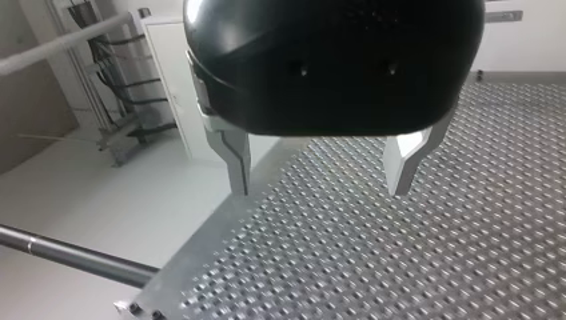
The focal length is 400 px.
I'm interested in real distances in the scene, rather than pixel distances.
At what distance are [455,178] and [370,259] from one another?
0.191 m

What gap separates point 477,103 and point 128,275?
0.602m

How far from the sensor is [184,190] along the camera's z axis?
1.886 metres

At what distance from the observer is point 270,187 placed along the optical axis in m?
0.550

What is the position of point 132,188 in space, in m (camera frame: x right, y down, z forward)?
(-0.753, 0.078, 1.979)

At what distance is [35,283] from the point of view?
1.559m

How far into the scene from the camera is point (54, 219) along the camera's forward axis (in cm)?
186.3

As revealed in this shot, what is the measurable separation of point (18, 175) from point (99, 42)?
93.1cm

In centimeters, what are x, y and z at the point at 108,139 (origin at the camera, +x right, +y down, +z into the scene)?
(-93.8, -17.5, 213.6)

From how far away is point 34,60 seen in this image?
165.6cm

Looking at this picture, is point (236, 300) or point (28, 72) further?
point (28, 72)

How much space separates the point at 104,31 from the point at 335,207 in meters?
1.843

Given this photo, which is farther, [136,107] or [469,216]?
[136,107]

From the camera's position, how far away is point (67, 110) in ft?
8.598

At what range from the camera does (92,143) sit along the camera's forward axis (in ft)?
8.229

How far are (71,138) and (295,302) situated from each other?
2620 mm

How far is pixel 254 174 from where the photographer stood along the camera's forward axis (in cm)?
58.6

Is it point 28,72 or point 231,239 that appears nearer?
point 231,239

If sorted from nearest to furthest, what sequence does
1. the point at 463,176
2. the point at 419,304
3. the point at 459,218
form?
the point at 419,304
the point at 459,218
the point at 463,176

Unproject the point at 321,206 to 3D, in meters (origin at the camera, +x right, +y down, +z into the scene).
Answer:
(0.041, 0.041, 0.501)

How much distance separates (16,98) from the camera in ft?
7.682

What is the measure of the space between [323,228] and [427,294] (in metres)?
0.135

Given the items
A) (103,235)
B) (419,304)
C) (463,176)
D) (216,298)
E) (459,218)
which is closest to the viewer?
(419,304)
